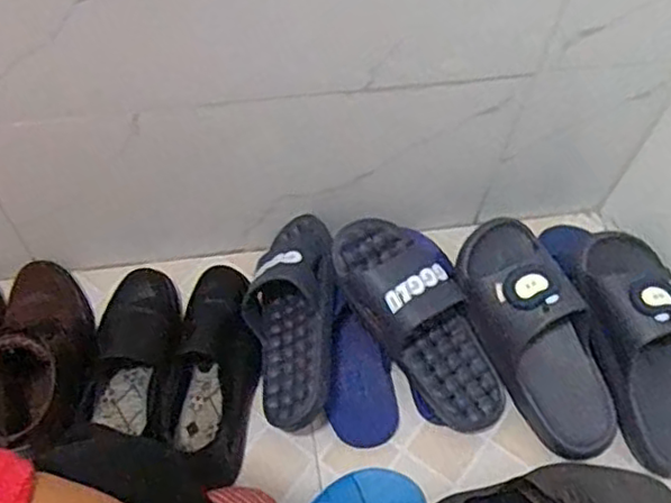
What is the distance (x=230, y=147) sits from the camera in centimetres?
81.9

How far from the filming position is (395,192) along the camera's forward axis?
0.94m

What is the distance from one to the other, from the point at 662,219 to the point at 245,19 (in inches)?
24.79

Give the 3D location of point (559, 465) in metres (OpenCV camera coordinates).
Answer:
(0.250, 0.243, 0.817)

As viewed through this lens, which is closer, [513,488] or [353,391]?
[513,488]

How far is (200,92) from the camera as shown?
0.74 meters

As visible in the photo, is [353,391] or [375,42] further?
[353,391]

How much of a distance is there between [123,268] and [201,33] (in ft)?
1.33

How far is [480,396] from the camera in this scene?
841 millimetres

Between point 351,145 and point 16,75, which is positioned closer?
point 16,75

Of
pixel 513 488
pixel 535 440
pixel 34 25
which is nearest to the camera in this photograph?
pixel 34 25

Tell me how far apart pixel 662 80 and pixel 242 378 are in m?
0.59

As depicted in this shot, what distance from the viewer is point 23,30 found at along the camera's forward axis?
2.151 feet

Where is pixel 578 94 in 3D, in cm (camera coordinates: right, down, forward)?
(27.0, -17.6, 83.0)

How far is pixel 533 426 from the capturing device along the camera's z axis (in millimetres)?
833

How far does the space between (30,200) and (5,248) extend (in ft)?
0.36

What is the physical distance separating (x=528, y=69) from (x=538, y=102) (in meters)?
0.06

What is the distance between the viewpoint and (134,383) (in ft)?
2.80

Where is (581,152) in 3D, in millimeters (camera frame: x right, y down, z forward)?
(305, -124, 924)

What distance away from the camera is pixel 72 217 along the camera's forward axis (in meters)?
0.88

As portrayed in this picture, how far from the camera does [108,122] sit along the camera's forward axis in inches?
29.67

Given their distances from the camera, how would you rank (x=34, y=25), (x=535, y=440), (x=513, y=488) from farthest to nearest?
(x=535, y=440) > (x=513, y=488) > (x=34, y=25)

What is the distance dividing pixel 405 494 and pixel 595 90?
50.2cm
